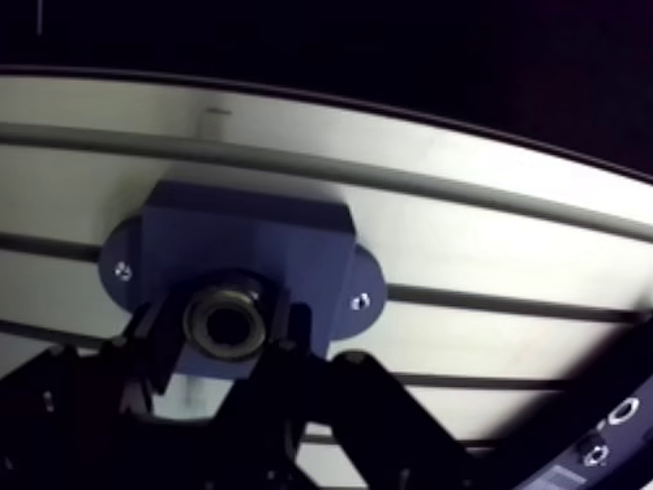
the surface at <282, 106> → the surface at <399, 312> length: 4 inches.
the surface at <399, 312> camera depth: 9 inches.
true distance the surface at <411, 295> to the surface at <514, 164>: 3 inches.
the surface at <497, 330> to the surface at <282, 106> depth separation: 2 inches.
